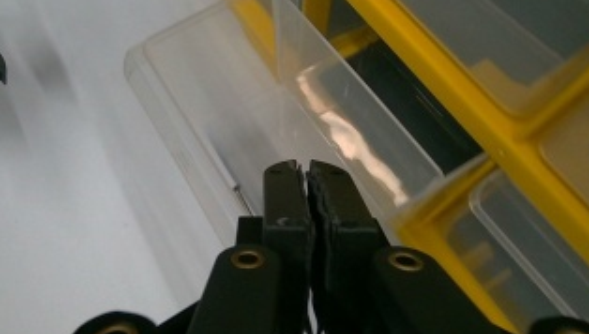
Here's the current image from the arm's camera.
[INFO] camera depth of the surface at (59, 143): 262 mm.
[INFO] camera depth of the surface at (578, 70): 113 mm.
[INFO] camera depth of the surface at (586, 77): 109 mm.
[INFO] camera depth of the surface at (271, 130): 271 mm.
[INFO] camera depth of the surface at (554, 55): 117 mm.
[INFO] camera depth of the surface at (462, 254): 211 mm.
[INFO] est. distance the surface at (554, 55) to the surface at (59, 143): 272 mm.
